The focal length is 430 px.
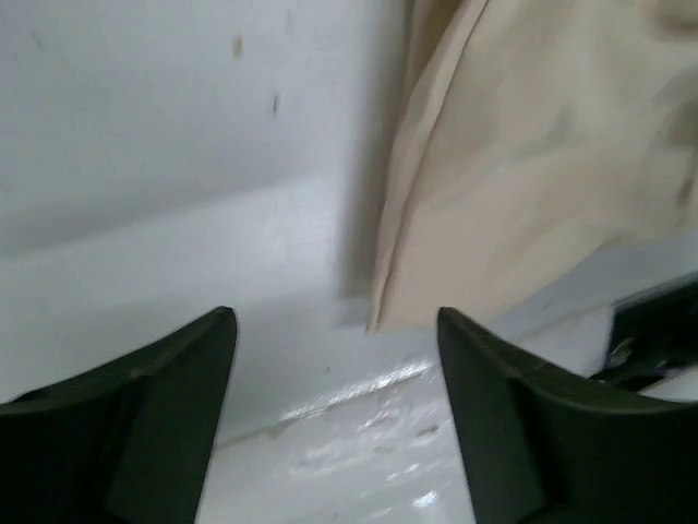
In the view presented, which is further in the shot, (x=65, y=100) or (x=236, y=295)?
(x=236, y=295)

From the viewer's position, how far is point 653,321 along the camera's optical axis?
1.203 feet

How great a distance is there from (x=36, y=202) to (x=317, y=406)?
183 mm

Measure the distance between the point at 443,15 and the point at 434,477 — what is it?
32.0 cm

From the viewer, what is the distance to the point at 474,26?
17.4 centimetres

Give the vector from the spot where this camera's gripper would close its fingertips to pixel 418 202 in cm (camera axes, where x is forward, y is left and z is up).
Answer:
(4.9, -3.6, 4.7)

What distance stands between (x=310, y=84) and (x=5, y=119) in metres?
0.117

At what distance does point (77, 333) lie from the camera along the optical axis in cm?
19.5

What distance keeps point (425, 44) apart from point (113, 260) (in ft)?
0.562

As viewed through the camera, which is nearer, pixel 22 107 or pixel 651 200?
pixel 22 107

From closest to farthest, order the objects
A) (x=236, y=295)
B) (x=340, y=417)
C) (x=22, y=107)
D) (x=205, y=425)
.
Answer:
(x=205, y=425)
(x=22, y=107)
(x=236, y=295)
(x=340, y=417)

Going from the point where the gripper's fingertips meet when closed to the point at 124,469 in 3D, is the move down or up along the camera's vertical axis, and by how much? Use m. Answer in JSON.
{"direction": "down", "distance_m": 0.020}

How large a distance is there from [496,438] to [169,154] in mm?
163

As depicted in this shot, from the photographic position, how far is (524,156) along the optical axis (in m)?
0.221

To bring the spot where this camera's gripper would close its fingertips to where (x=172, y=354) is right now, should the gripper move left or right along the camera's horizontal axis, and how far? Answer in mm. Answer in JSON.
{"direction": "left", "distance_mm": 36}

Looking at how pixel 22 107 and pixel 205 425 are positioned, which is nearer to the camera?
pixel 205 425

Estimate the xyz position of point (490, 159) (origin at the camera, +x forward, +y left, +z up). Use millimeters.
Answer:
(207, -67, 53)

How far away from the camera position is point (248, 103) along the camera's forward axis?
183 mm

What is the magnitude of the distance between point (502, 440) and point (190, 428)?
0.245 ft

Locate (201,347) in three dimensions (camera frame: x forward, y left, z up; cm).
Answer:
(11.5, 4.1, -2.1)

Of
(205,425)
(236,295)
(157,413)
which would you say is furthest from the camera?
(236,295)

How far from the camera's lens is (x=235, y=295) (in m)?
0.217

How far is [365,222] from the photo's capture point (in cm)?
22.7

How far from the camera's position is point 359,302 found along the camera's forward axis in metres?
0.247

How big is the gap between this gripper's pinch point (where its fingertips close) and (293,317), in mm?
90

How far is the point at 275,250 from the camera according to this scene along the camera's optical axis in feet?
0.705

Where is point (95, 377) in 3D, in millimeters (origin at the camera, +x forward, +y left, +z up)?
(85, 52, -22)
